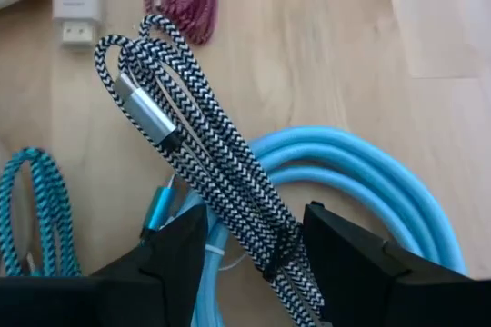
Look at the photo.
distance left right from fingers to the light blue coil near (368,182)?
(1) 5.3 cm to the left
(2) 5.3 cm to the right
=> (2) 5.3 cm to the right
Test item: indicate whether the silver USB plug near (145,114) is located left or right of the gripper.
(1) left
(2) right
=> (1) left
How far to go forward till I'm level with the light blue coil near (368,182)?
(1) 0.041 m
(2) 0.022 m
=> (2) 0.022 m
